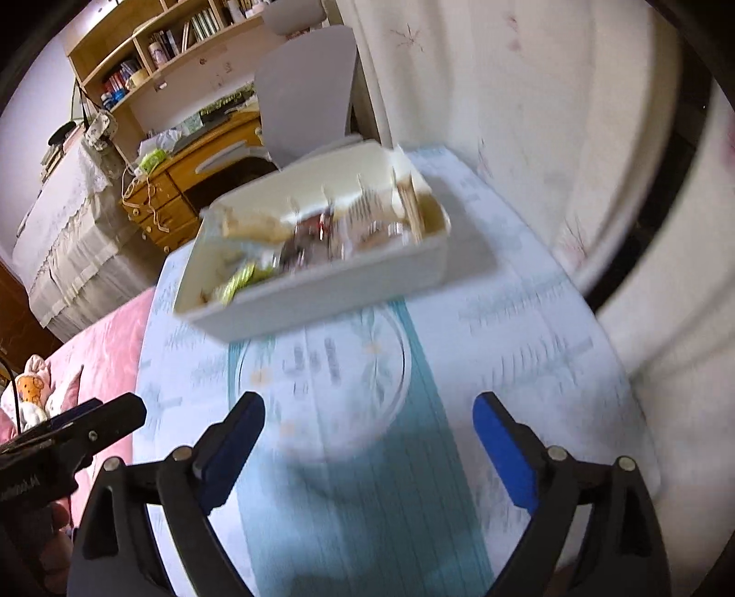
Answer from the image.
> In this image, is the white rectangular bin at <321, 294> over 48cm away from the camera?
no
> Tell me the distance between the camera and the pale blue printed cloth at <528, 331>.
approximately 26cm
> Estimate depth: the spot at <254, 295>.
approximately 25cm
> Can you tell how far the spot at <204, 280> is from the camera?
approximately 34cm
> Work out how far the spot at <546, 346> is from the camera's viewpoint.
approximately 24cm
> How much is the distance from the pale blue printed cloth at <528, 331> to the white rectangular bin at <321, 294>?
approximately 21cm
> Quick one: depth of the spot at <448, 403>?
approximately 24cm
